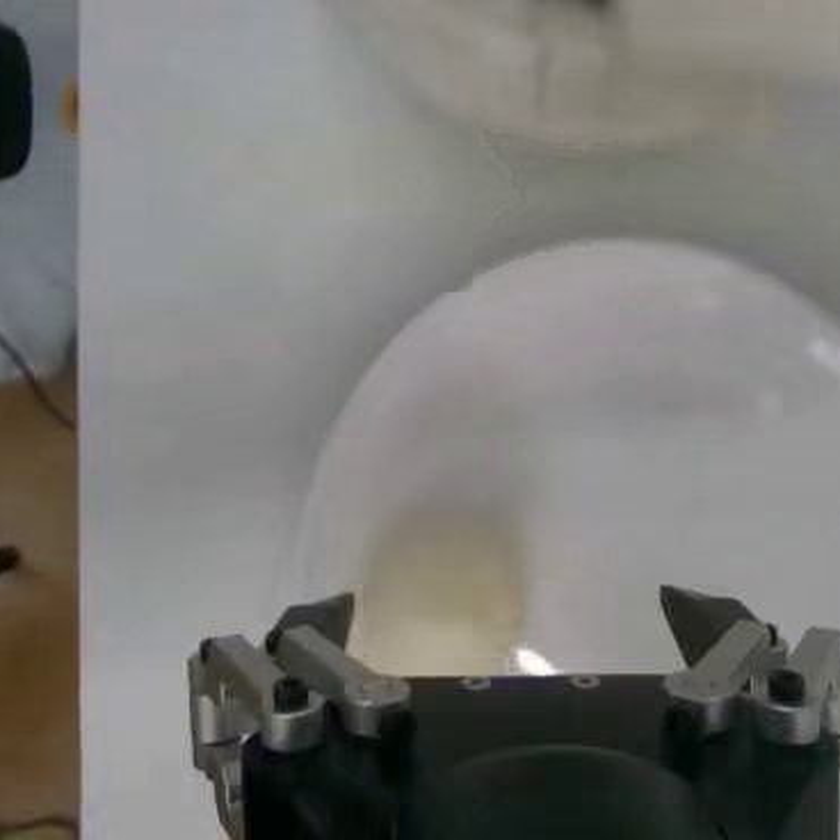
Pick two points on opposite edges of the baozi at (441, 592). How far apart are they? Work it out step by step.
Real size ≈ 8.3 cm
Edges: (354, 592), (523, 592)
Size in pixels = 523 - 354 = 169 px
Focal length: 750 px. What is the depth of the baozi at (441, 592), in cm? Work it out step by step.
Distance = focal length × real size / size in pixels = 750 × 8.3 / 169 = 36.8 cm
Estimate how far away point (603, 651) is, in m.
0.380
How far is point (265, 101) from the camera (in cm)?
35.9
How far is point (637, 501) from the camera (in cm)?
37.9
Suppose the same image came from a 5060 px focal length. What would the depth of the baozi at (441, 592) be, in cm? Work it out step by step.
Distance = focal length × real size / size in pixels = 5060 × 8.3 / 169 = 248.5 cm
